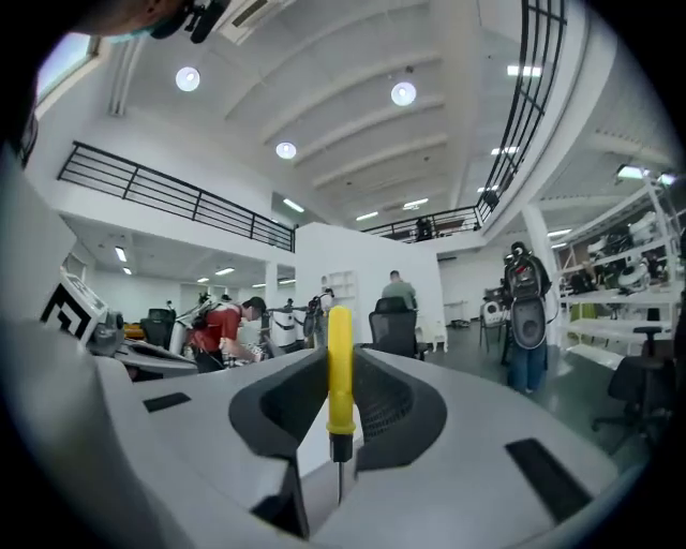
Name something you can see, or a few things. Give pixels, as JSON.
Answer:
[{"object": "marker cube", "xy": [339, 430]}]

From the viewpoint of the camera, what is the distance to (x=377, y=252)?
3753 mm

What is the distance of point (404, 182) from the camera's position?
6.129 m

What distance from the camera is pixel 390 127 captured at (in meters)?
3.908

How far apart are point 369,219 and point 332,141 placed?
15.952 ft

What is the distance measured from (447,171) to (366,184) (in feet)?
11.190

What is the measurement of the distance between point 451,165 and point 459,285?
432.3 cm

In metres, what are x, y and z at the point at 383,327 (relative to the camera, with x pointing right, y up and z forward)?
(0.424, -0.591, 1.618)

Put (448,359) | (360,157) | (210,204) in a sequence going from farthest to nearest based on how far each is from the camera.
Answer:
(360,157) → (210,204) → (448,359)

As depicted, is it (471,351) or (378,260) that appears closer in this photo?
(471,351)

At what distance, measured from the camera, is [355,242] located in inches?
158.99

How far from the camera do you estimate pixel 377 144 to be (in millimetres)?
4535

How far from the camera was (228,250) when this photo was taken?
3122 millimetres

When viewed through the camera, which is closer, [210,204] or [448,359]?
[448,359]

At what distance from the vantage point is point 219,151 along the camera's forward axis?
3054 millimetres

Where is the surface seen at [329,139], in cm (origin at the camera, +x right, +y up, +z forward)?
(-41.7, 416.2, 427.7)

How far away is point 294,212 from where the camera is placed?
23.712ft

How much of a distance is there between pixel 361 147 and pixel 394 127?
4.207ft
